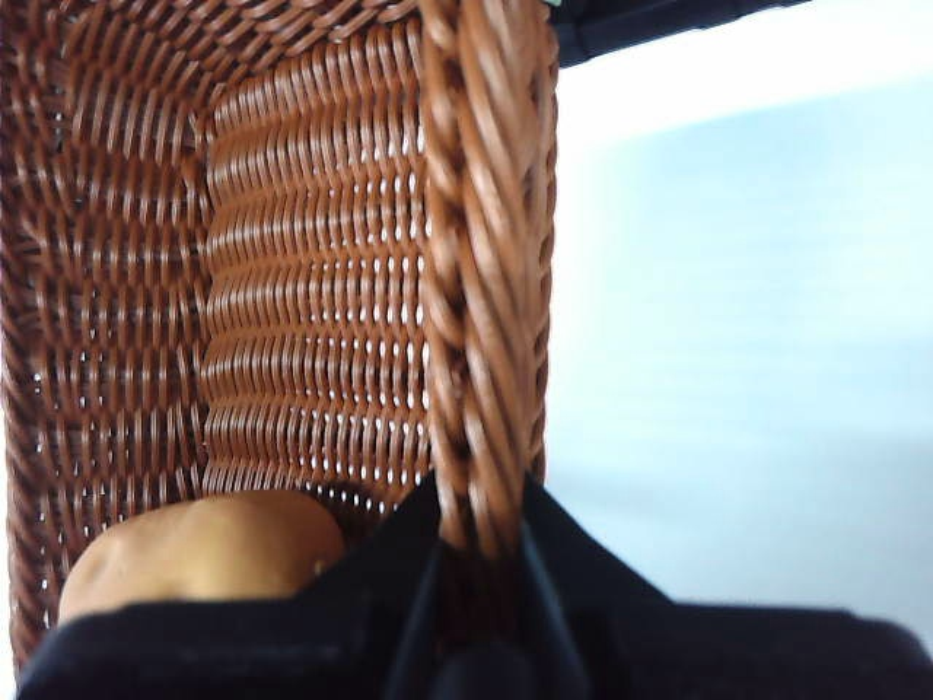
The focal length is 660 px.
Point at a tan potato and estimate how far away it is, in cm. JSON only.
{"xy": [244, 546], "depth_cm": 16.3}
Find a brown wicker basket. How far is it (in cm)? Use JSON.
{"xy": [270, 200], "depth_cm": 21.7}
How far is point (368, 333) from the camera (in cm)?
18.8
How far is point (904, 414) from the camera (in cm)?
25.1
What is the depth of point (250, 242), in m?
0.22
